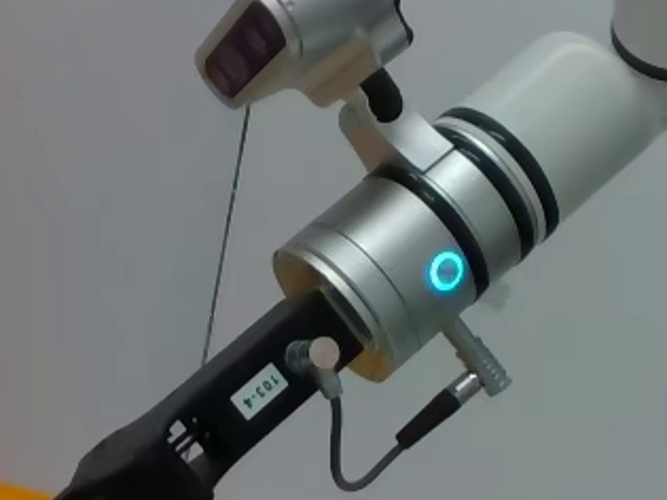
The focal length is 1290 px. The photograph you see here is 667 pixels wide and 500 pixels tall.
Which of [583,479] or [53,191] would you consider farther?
[583,479]

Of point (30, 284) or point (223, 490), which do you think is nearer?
point (30, 284)

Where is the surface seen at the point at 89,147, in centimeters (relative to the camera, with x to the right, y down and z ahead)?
(-14.4, -6.1, 77.2)

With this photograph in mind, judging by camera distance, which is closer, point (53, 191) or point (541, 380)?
point (53, 191)

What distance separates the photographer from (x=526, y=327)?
0.86 m

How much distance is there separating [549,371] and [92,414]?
0.30 m

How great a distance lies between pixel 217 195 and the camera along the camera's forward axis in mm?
923

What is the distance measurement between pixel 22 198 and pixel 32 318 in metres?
0.07

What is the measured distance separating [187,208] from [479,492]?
276 mm

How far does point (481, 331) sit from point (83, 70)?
0.31m

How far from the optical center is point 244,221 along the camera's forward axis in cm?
93.5

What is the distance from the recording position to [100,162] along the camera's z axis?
2.569ft

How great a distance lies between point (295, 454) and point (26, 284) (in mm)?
255

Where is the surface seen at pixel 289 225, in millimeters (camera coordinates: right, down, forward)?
(-32, -17, 923)

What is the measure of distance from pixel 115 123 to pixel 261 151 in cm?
16.6

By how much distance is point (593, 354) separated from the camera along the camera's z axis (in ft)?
2.77

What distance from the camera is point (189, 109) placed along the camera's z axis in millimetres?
873

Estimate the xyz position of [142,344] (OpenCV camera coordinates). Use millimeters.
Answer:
(-126, 62, 853)

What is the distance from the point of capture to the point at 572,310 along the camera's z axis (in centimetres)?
85.1

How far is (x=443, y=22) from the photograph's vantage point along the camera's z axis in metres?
0.91

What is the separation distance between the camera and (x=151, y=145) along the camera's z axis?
83.5cm
